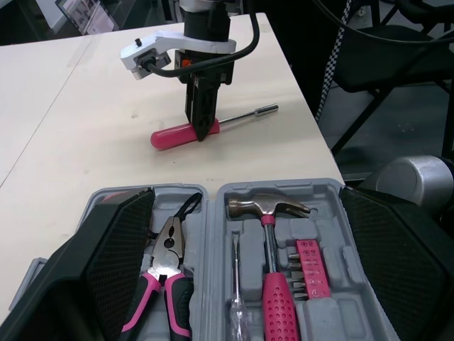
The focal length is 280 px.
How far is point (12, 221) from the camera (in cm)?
29.2
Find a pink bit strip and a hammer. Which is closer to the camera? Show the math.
Pink bit strip: pixel (312, 266), depth ≈ 21.1 cm
Hammer: pixel (266, 214), depth ≈ 24.7 cm
Depths: 21.1 < 24.7
Answer: pink bit strip
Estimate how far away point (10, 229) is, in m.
0.285
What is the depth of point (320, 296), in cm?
19.5
